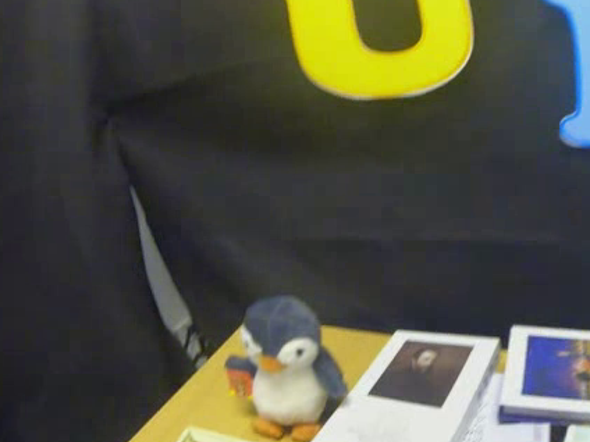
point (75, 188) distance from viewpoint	38 inches
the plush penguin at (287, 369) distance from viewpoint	20 inches
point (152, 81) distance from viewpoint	36 inches
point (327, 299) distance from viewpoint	35 inches
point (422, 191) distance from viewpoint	28 inches
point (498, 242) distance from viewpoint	26 inches
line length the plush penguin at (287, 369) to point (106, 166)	30 inches
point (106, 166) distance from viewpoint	41 inches
